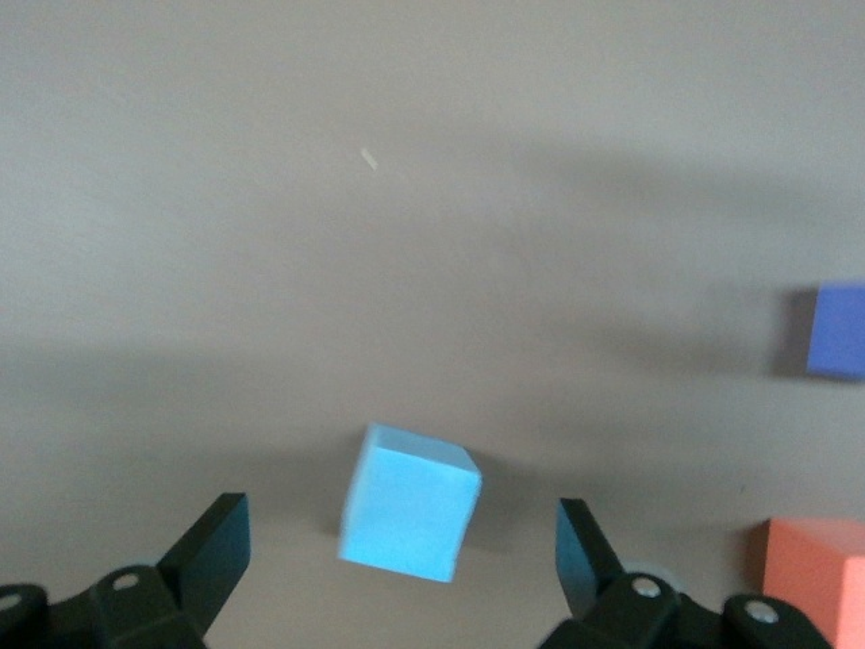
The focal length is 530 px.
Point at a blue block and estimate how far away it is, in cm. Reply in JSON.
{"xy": [415, 486], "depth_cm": 26.0}
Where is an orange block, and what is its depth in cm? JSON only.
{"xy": [815, 555], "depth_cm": 30.6}
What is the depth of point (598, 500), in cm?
33.1
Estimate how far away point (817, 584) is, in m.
0.30
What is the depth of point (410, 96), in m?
0.31
